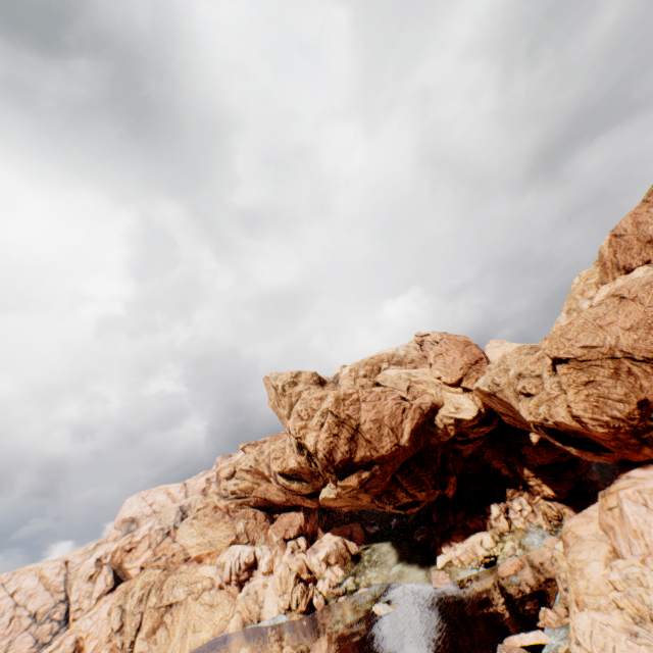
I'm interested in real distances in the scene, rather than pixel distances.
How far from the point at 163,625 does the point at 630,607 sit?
88.8 meters

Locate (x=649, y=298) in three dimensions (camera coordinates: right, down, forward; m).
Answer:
(29.56, -2.57, 29.89)

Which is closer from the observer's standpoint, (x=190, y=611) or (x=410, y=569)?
(x=410, y=569)

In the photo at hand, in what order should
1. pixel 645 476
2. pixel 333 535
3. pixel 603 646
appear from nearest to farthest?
pixel 603 646 < pixel 645 476 < pixel 333 535

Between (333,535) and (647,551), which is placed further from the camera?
(333,535)

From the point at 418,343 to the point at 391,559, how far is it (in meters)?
46.3

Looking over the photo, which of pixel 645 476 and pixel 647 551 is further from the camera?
pixel 645 476

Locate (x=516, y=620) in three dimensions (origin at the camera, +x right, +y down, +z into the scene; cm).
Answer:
(2100, 3248, 3603)

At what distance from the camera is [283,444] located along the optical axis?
251ft

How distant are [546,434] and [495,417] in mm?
23830

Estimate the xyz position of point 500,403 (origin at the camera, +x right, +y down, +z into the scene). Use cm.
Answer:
(2749, 1217, 5159)

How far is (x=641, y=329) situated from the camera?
2934 centimetres

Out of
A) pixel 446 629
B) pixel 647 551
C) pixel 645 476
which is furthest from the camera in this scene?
pixel 446 629

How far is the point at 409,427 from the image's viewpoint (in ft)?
170

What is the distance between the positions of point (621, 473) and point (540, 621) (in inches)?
693

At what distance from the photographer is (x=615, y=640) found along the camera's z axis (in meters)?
21.1

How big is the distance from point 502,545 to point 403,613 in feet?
66.6

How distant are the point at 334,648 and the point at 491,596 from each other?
886 inches

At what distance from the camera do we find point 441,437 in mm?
56062

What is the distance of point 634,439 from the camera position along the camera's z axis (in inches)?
1191

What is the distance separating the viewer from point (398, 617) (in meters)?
46.8

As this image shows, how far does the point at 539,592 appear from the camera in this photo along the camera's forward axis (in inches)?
1574

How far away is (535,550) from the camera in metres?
51.8
